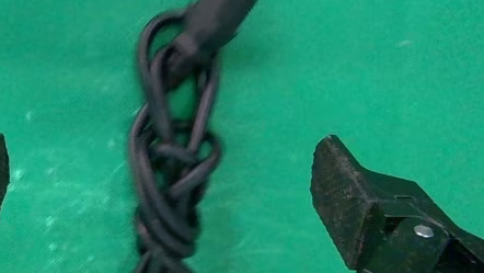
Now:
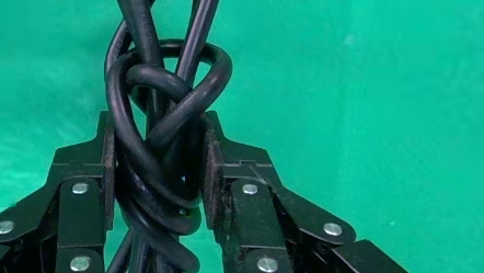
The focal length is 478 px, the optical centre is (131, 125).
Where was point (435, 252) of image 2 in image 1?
out of view
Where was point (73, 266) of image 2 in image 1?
on the gripper
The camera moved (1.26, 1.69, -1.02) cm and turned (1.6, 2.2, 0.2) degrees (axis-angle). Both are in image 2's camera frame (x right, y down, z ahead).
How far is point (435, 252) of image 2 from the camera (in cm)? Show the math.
In image 1: out of view, so can't triangulate
Depth ≈ 27.1 cm
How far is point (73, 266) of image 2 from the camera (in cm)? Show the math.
In image 1: it moves with the camera, so can't triangulate
Depth ≈ 9.5 cm
